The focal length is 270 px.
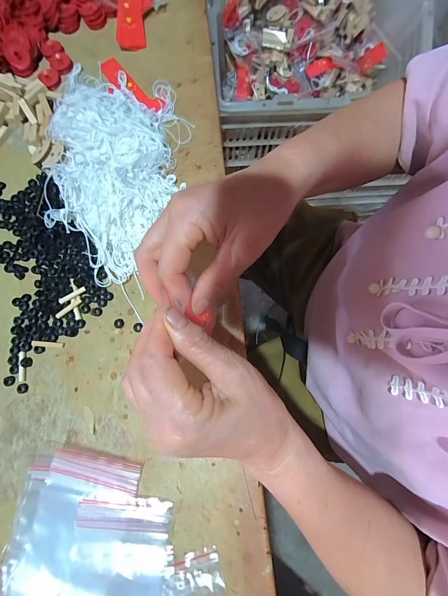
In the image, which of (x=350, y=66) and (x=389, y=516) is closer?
(x=389, y=516)

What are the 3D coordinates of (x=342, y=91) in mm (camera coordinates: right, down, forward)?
(243, -424, 553)

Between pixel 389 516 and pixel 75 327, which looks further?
pixel 75 327

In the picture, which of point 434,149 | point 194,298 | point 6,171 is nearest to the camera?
point 194,298

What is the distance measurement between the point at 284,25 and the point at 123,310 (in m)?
0.56

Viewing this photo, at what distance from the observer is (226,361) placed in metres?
0.17

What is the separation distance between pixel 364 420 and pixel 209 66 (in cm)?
45.6

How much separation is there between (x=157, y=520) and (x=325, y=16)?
75.0 centimetres

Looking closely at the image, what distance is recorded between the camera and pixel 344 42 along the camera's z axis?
514mm

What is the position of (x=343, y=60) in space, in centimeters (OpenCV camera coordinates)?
(22.8, -45.1, 51.2)

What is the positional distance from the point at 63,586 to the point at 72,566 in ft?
0.06

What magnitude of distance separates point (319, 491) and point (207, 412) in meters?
0.11

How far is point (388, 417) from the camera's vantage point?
22.6cm

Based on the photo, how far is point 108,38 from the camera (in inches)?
14.31

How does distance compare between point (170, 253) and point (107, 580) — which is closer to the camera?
point (170, 253)

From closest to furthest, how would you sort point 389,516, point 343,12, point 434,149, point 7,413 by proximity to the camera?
point 389,516, point 434,149, point 7,413, point 343,12

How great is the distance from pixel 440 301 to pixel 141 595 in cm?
34.6

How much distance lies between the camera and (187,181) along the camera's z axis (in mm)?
323

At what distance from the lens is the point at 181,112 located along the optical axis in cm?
34.2

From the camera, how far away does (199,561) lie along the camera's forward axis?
24.1 centimetres

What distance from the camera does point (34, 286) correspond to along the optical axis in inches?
11.86

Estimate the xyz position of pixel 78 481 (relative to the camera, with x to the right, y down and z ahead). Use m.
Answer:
(-0.135, 0.171, 0.251)

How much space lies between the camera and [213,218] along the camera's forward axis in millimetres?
172
